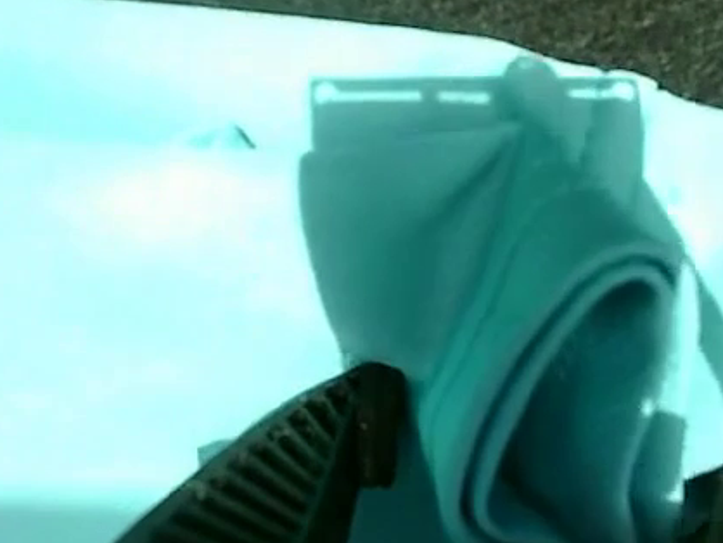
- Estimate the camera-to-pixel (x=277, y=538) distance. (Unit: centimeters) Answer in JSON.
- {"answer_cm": 9.7}
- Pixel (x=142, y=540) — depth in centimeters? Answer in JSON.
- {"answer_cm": 9.6}
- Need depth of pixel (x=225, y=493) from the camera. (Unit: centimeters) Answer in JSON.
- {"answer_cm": 10.3}
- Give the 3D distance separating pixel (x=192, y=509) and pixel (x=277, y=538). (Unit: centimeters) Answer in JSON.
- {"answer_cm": 1.2}
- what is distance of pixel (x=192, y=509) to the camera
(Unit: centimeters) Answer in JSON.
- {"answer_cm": 10.1}
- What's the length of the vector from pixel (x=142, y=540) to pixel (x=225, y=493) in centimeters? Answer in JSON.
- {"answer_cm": 1.1}
